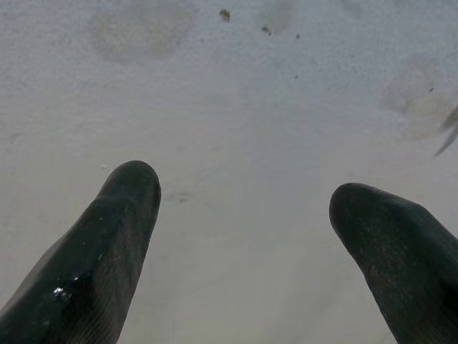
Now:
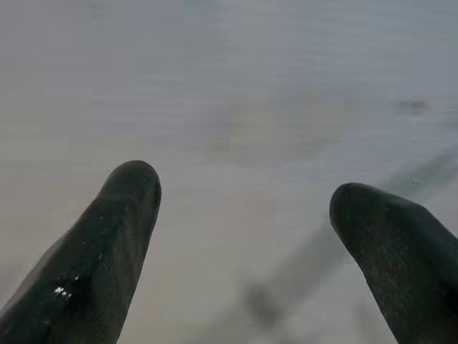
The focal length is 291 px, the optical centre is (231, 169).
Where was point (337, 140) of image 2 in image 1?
[149, 46]
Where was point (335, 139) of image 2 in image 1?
[147, 45]
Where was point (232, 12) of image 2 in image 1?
out of view
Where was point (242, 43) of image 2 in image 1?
out of view
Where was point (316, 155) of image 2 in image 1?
[137, 60]
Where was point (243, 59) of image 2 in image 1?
out of view
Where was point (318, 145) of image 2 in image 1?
[136, 51]
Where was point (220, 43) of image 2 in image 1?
out of view
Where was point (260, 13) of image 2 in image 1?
out of view
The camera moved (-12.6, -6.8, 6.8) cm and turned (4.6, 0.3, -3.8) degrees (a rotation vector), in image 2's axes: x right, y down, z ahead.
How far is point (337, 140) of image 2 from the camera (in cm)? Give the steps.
Same point in image 1: (149, 46)
Lens distortion: small
Without the rotation = (149, 46) rotated by (-4.6, -0.3, 3.8) degrees = (157, 68)
Parallax in x = 157 - 337 = -180 px
Pixels from centre = 157 - 231 = -74 px
Depth = (focal length * move right - pixels from centre * move ahead) / parallax = (291 * (-12.6) - (-74) * 6.8) / (-180) = (-3666.6 - (-503.2)) / (-180) = -3163.4 / (-180) = 17.6 cm
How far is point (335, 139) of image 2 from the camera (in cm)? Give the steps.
Same point in image 1: (147, 45)
Lens distortion: small
Without the rotation = (147, 45) rotated by (-4.6, -0.3, 3.8) degrees = (155, 66)
Parallax in x = 155 - 335 = -180 px
Pixels from centre = 155 - 231 = -76 px
Depth = (focal length * move right - pixels from centre * move ahead) / parallax = (291 * (-12.6) - (-76) * 6.8) / (-180) = (-3666.6 - (-516.8)) / (-180) = -3149.8 / (-180) = 17.5 cm
